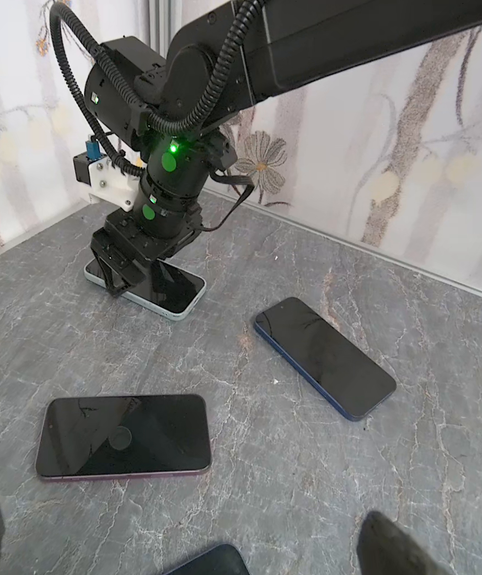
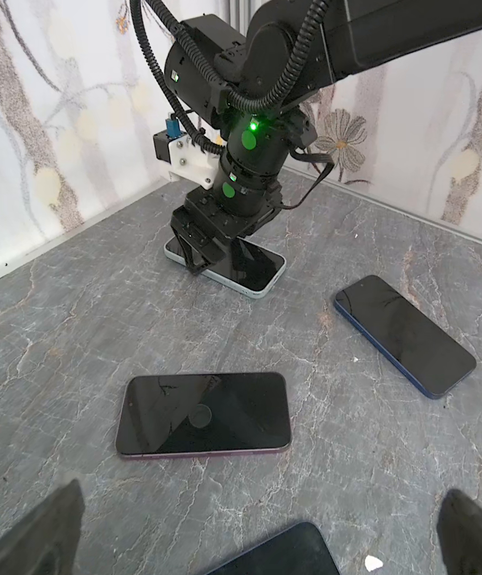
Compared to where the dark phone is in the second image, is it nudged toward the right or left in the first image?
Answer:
left
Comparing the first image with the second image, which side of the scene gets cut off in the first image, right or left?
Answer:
left
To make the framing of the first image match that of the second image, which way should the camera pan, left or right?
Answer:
left
